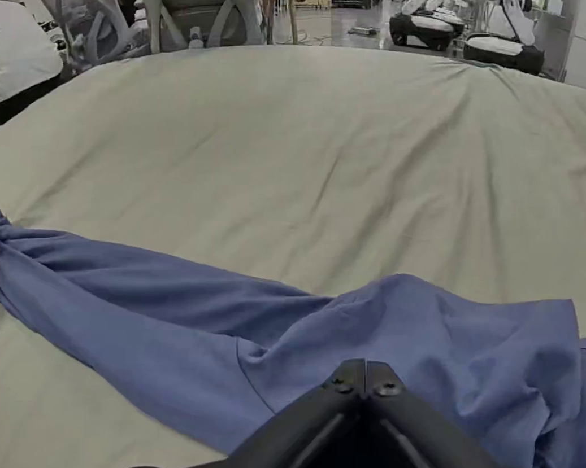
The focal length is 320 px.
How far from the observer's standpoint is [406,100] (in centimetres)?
50.7

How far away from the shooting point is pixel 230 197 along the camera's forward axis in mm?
339

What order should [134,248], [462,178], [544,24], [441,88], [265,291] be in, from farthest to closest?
1. [544,24]
2. [441,88]
3. [462,178]
4. [134,248]
5. [265,291]

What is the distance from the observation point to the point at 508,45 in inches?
74.78

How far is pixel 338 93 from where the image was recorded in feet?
1.790

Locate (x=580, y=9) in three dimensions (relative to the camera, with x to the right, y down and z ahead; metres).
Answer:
(2.173, -1.859, 1.394)

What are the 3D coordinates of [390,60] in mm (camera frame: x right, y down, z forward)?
(237, -457, 734)

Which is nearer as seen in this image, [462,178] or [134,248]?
[134,248]

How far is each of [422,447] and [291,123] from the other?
45.5 cm

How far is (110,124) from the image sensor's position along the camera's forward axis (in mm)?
560

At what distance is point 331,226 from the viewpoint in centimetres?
29.1

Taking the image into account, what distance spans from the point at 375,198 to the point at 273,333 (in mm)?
176

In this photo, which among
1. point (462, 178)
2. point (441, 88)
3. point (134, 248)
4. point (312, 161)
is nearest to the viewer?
point (134, 248)

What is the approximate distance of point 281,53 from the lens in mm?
833

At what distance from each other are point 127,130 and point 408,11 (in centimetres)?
351.2

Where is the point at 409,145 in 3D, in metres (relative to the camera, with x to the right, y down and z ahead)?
(0.149, -0.115, 0.386)

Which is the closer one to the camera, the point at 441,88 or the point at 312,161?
the point at 312,161

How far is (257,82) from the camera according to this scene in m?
0.632

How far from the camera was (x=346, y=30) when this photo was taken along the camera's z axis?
12.337 ft

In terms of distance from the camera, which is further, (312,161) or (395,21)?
(395,21)

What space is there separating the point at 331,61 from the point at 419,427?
831 mm

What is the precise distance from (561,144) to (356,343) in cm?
48.9

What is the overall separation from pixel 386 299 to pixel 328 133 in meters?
0.300
